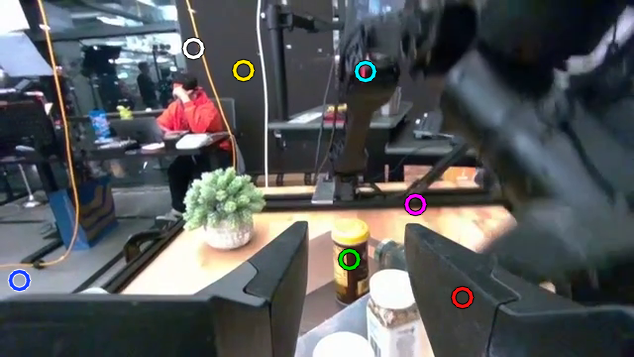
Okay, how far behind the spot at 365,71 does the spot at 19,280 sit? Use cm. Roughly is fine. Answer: Approximately 156 cm.
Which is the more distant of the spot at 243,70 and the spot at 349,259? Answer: That's the spot at 243,70.
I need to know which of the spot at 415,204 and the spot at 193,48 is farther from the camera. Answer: The spot at 193,48, it's more distant.
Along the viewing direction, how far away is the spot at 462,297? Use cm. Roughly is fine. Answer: Somewhere near 7 cm.
